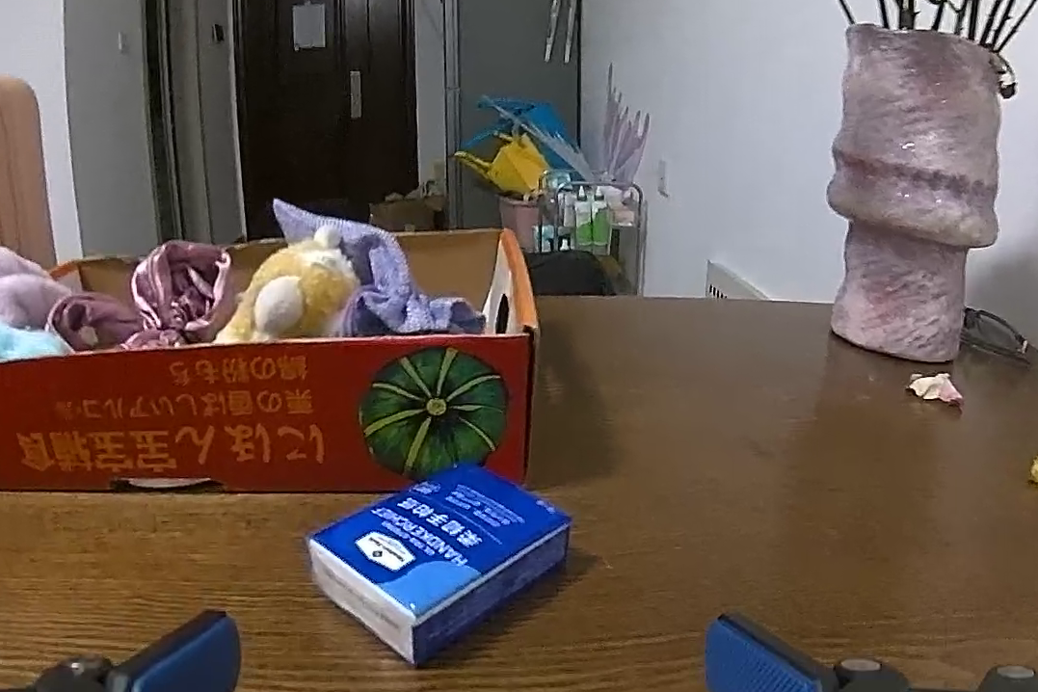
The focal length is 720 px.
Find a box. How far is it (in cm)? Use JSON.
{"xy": [288, 417], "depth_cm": 28.2}
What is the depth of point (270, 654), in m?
0.215
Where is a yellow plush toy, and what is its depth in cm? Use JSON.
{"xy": [299, 291], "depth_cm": 28.2}
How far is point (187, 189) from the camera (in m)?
3.487
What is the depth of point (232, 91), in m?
4.064
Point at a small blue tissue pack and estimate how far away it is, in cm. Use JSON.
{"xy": [422, 565], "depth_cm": 21.5}
